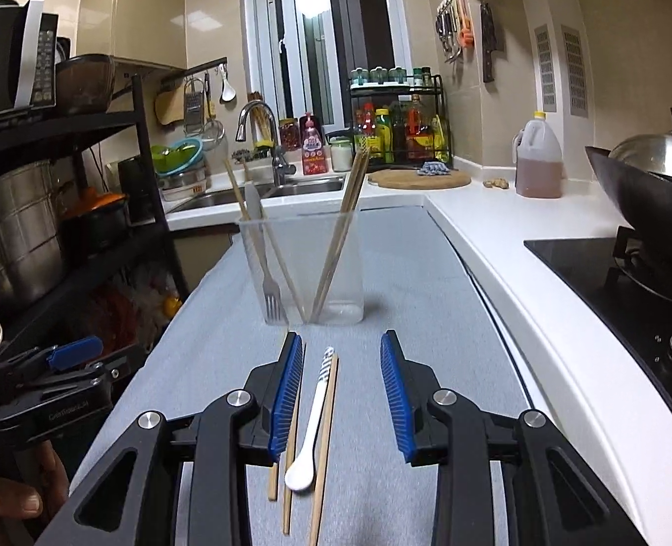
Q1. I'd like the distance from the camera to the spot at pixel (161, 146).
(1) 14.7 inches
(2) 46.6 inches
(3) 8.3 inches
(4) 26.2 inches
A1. 2

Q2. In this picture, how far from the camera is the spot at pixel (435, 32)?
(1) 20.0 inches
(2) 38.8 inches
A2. 2

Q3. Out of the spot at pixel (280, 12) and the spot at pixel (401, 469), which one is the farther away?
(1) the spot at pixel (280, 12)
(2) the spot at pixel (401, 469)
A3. 1

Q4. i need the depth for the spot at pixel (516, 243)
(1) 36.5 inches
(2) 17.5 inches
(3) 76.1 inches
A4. 2

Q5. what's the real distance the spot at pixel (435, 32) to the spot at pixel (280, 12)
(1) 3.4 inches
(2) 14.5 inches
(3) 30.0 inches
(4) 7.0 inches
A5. 3

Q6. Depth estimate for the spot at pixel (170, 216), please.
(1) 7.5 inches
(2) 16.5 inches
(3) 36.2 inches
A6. 3

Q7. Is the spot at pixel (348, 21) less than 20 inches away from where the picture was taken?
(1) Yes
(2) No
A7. 2

